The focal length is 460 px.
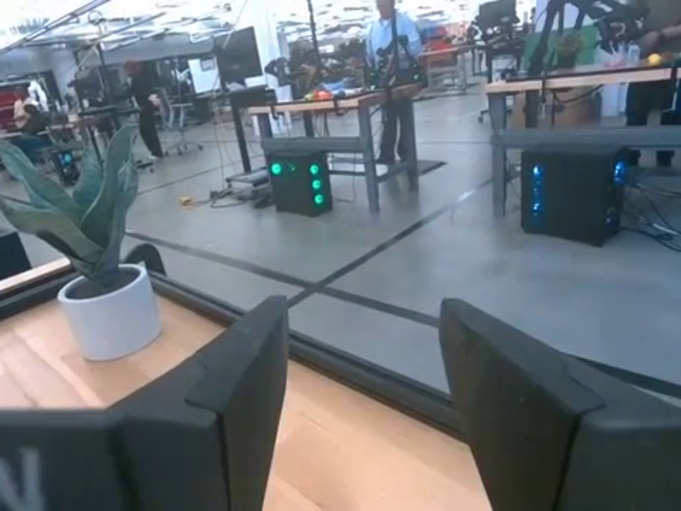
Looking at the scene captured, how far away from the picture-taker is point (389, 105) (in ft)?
11.998

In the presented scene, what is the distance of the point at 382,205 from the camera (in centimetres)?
360.5

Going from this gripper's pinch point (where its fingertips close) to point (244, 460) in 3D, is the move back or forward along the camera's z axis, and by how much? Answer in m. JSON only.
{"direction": "back", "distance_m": 0.036}

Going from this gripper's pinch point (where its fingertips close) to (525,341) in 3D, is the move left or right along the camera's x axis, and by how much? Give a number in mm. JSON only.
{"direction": "right", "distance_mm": 27}

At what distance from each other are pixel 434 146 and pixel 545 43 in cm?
178.1

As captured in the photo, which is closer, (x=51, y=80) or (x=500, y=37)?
(x=500, y=37)

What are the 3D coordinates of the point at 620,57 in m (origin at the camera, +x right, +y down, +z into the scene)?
(1.526, -1.080, 2.549)

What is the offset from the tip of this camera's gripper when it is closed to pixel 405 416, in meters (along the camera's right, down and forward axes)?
(0.044, 0.107, 0.249)

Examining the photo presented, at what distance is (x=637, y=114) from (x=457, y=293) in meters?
1.578

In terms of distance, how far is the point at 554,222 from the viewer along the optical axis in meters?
2.574

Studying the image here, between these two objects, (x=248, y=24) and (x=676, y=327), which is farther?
(x=248, y=24)

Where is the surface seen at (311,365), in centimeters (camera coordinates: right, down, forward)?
(-2.8, 10.3, 42.9)

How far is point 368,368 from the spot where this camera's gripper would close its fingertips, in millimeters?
292

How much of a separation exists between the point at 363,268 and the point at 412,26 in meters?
2.067

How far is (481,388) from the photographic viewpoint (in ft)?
0.281

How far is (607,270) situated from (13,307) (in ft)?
7.626

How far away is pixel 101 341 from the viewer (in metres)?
0.478

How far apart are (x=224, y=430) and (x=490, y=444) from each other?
4.8cm

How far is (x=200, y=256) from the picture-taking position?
313.0cm

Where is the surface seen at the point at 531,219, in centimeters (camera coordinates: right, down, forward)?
(108.3, -20.6, 266.0)

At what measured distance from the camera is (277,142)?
12.221 ft

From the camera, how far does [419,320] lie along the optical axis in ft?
6.579

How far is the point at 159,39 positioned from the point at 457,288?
144.43 inches

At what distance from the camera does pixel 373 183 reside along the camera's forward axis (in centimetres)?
344.0

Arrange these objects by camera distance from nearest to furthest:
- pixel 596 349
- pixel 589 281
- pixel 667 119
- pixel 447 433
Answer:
pixel 447 433, pixel 596 349, pixel 589 281, pixel 667 119

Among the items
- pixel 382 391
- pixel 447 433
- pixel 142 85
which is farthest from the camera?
pixel 142 85

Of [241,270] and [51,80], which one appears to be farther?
[51,80]
